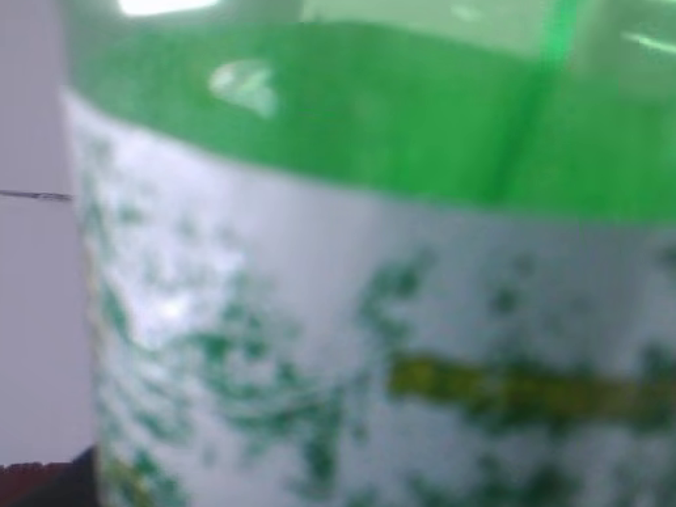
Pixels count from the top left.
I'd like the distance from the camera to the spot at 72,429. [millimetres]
404
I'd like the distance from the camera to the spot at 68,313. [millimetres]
389
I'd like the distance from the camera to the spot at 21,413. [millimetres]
397
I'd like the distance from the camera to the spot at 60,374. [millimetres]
396
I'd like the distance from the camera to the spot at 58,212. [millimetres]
374
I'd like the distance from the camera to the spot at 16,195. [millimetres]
369
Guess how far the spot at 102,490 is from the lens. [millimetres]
77
